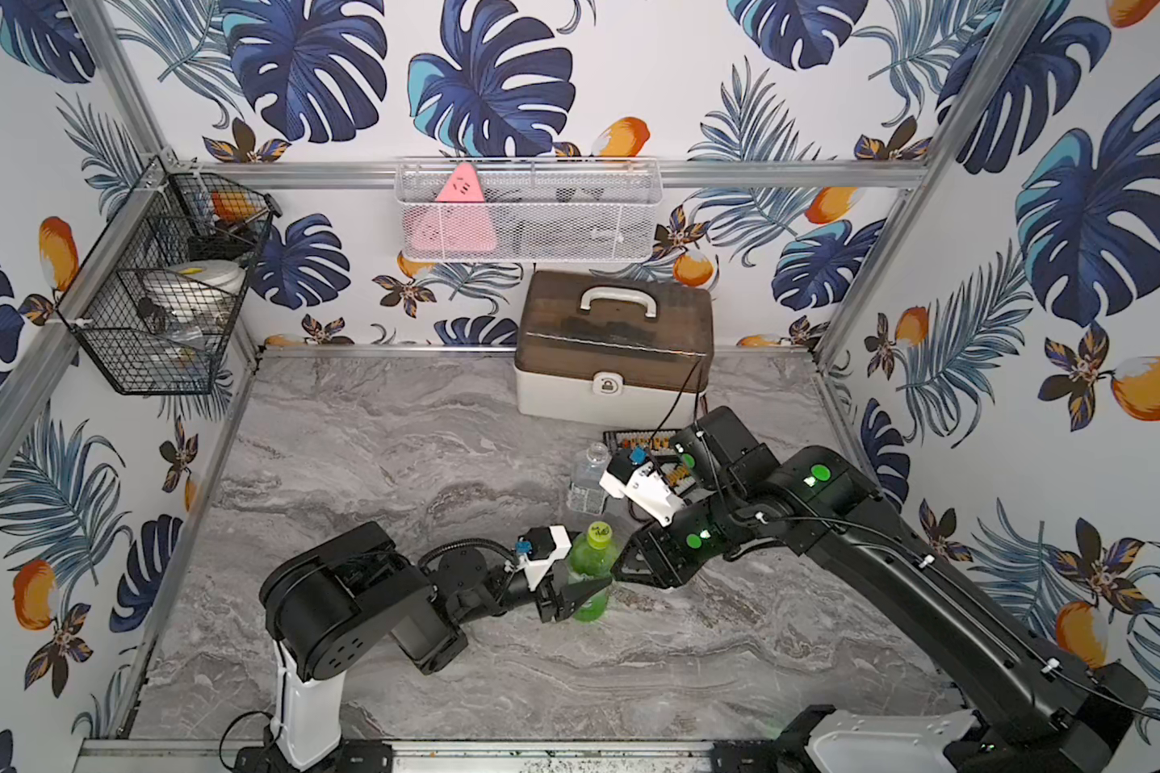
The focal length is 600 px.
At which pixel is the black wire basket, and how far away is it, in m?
(155, 306), 0.841 m
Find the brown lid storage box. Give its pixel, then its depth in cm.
(589, 348), 96.8 cm
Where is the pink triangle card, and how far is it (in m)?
(459, 220), 0.920 m
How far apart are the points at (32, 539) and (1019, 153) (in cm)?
132.8
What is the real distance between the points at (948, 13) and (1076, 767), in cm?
89.4
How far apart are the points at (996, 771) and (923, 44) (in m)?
0.89
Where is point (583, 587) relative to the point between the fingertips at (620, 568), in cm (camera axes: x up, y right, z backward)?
-3.8, -3.6, -5.4
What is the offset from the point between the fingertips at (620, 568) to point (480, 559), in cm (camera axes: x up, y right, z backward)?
0.9, -16.3, -0.5
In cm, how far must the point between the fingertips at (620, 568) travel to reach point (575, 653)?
22.8
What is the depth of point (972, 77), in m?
0.84
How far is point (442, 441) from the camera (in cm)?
110.3
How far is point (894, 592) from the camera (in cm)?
45.5
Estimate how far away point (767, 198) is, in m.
1.01
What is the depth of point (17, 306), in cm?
67.8
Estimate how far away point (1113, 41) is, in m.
0.68
